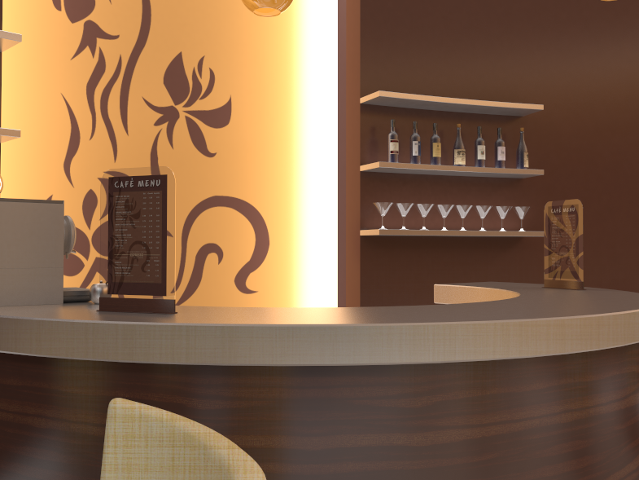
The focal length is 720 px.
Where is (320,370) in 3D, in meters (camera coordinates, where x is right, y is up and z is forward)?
(0.00, -0.32, 1.78)

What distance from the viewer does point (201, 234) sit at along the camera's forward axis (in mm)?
4926

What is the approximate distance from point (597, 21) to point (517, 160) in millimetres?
1290

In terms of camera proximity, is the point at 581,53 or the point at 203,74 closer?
the point at 203,74

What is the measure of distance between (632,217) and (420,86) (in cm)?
190

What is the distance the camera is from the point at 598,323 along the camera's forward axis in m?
2.02

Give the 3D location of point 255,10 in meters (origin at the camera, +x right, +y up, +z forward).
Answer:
(-0.34, 1.21, 3.80)

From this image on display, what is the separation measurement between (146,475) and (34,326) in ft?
2.75

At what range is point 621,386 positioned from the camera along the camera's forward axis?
222 centimetres

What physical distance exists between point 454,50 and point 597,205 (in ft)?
5.12

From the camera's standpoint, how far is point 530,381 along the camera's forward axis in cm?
195

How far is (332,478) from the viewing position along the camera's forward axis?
178cm

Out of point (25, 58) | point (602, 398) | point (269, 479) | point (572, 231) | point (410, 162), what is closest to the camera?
point (269, 479)

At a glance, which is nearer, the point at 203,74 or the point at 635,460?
the point at 635,460

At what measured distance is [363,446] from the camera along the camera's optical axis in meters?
1.79

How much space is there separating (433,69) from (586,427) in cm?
336

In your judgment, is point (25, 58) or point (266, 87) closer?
point (25, 58)

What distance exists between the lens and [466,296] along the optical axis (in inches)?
143

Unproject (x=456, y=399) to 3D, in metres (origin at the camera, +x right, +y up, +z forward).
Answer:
(0.35, -0.41, 1.85)

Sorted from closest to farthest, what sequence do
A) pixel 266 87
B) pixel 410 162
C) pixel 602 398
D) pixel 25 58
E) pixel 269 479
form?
pixel 269 479, pixel 602 398, pixel 25 58, pixel 410 162, pixel 266 87

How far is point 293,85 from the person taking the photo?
534 centimetres

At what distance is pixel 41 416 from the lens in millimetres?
1937

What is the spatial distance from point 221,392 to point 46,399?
1.67 ft
